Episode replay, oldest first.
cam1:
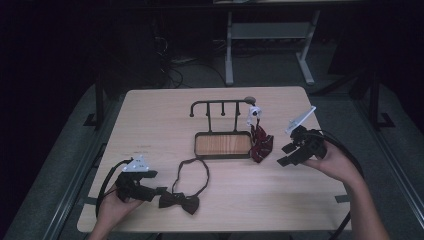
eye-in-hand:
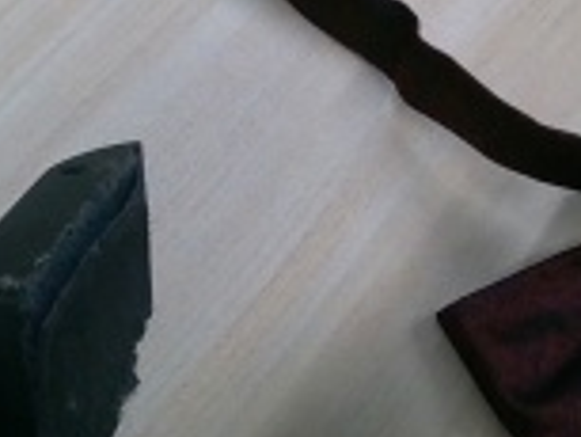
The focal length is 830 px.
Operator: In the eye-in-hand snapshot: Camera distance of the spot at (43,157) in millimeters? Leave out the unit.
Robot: 149
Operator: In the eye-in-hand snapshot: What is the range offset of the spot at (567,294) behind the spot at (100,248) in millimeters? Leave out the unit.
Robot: 55
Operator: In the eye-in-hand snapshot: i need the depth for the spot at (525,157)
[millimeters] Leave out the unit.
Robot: 138
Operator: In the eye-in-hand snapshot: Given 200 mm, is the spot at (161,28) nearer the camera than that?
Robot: yep
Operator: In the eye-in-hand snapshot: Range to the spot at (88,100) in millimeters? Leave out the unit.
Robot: 154
